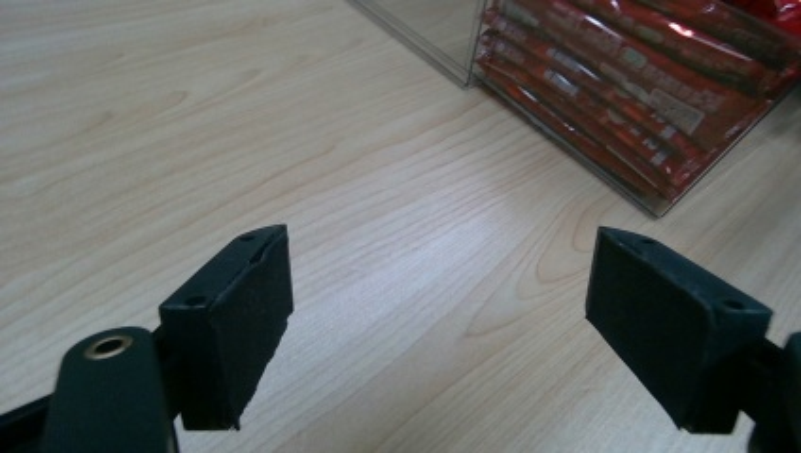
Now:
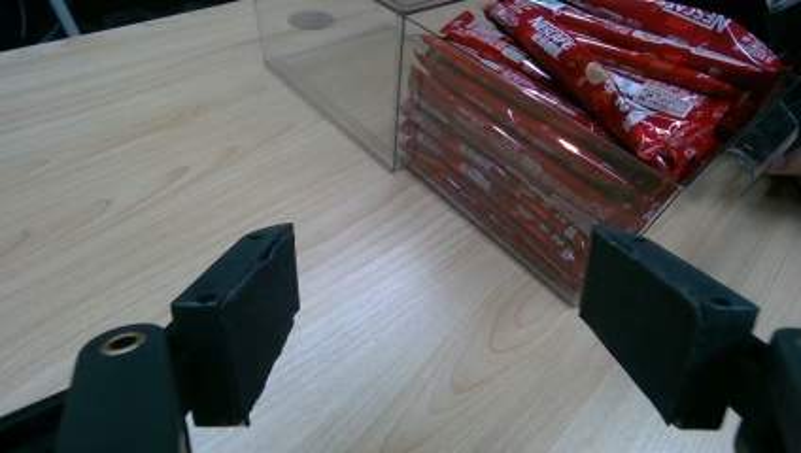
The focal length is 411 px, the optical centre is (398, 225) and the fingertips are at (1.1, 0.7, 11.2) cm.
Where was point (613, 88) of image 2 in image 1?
out of view
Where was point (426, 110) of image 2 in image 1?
[511, 15]
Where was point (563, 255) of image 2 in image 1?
[654, 160]
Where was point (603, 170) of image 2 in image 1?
[723, 51]
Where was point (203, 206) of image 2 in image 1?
[277, 104]
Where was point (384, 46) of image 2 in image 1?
out of view
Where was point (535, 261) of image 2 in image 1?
[617, 173]
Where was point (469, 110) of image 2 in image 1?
[566, 5]
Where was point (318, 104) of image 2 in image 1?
[387, 25]
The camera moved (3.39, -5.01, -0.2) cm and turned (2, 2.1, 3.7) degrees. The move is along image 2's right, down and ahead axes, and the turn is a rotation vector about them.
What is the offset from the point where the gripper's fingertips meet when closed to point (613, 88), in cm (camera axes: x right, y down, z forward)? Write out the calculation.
Match in image 1: out of view, so can't triangulate
Estimated depth: about 16.7 cm
Right of the camera = (x - centre x) * depth / focal length = (613 - 398) * 16.7 / 411 = 8.7 cm
Down from the camera = (y - centre y) * depth / focal length = (88 - 225) * 16.7 / 411 = -5.6 cm
From the fingertips = (right, down, depth) - fingertips = (8.7, -5.6, 16.7) - (1.1, 0.7, 11.2) = (7.6, -6.3, 5.5) cm
Between the fingers? no
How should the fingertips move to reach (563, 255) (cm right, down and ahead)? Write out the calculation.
Match in image 1: (654, 160)
Lens distortion: small
Without the rotation = (654, 160) rotated by (-2, -2.1, -3.7) degrees = (628, 160)
Disparity in y = 160 - 255 = -95 px
Pixels from centre = 160 - 225 = -65 px
Depth = (focal length * move down - pixels from centre * move ahead) / disparity = (411 * (-5.01) - (-65) * (-0.2)) / (-95) = (-2059.11 - 13) / (-95) = -2072.11 / (-95) = 21.8 cm
Right of the camera = (x - centre x) * depth / focal length = (563 - 398) * 21.8 / 411 = 8.8 cm
Down from the camera = (y - centre y) * depth / focal length = (255 - 225) * 21.8 / 411 = 1.6 cm
From the fingertips = (right, down, depth) - fingertips = (8.8, 1.6, 21.8) - (1.1, 0.7, 11.2) = (7.7, 0.9, 10.6) cm
Between the fingers? no
